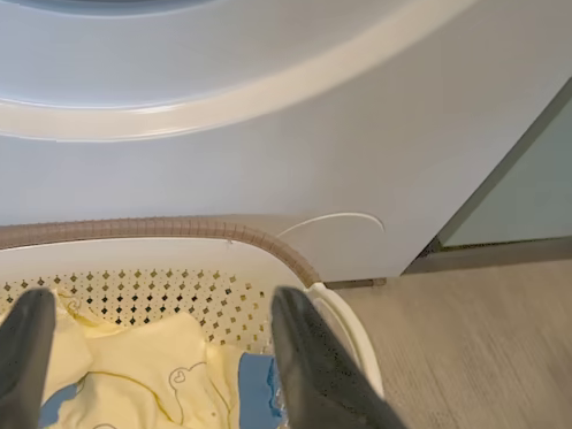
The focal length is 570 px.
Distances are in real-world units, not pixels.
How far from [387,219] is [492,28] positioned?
186 millimetres

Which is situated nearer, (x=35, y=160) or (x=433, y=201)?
(x=35, y=160)

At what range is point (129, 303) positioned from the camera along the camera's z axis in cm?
44.6

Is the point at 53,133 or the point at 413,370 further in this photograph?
the point at 413,370

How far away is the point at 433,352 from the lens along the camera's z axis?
587mm

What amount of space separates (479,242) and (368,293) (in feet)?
0.38

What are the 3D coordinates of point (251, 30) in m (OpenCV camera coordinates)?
(-0.019, -0.103, 0.318)

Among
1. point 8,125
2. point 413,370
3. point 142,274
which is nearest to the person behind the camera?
point 8,125

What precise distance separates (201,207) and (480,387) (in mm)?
341

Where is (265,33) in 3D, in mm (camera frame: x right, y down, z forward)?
(-12, -101, 322)

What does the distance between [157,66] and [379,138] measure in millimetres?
160

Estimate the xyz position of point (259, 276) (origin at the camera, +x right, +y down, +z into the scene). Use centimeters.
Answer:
(-2.0, 4.8, 43.4)

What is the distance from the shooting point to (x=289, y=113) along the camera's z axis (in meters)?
0.35

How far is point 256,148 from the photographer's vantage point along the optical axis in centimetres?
36.9

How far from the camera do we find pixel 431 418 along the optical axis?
1.776 ft

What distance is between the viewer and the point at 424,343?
588 millimetres

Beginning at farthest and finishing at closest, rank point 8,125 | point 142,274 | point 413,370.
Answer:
point 413,370 > point 142,274 > point 8,125

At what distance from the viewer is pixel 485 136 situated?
432 mm

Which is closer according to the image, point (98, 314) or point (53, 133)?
point (53, 133)

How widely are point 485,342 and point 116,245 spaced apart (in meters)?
0.40

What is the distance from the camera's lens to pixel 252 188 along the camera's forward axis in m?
0.40

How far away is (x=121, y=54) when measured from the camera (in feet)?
0.99
